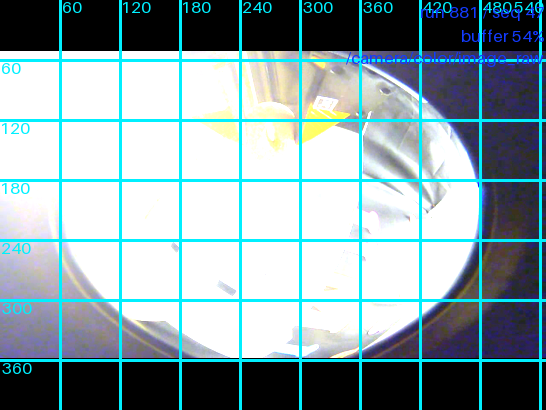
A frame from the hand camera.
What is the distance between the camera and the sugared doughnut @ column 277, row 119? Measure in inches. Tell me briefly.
4.2 inches.
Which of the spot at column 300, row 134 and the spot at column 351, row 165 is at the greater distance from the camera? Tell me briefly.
The spot at column 351, row 165 sits farther back.
